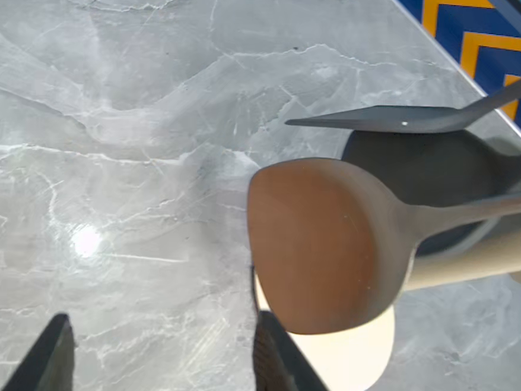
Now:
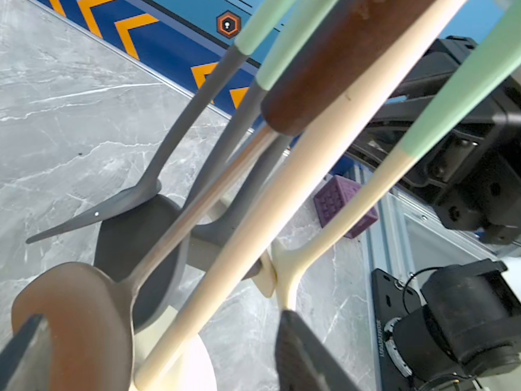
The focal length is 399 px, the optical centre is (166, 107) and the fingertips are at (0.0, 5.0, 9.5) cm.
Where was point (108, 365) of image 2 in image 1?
[380, 272]
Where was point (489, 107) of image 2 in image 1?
out of view
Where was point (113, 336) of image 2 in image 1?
[389, 250]
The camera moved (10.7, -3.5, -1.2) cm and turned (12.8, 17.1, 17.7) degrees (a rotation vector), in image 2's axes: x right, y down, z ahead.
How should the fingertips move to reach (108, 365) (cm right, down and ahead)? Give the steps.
Same point in image 1: (380, 272)
Lens distortion: small
Without the rotation = (380, 272) rotated by (-12.8, -17.1, -17.7) degrees = (309, 301)
Parallax in x = 309 - 108 = 201 px
Pixels from centre = 309 - 166 = 143 px
Depth = (focal length * move right - pixels from centre * move ahead) / parallax = (399 * 10.7 - 143 * (-1.2)) / 201 = (4269.3 - (-171.6)) / 201 = 4440.9 / 201 = 22.1 cm
Right of the camera ~ -3.2 cm
Down from the camera ~ 13.4 cm
Offset = (right, down, depth) - fingertips = (-3.2, 13.4, 22.1) - (0.0, 5.0, 9.5) = (-3.2, 8.4, 12.6) cm
Would closing now pinch that exact spot? no
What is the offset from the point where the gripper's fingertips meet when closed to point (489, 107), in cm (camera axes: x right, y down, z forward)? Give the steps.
Same point in image 1: out of view, so can't triangulate
Depth ~ 19.9 cm
Right of the camera = (x - centre x) * depth / focal length = (489 - 166) * 19.9 / 399 = 16.1 cm
Down from the camera = (y - centre y) * depth / focal length = (107 - 107) * 19.9 / 399 = 0.0 cm
Offset = (right, down, depth) - fingertips = (16.1, 0.0, 19.9) - (0.0, 5.0, 9.5) = (16.1, -5.0, 10.4) cm
Would closing now pinch that exact spot? no
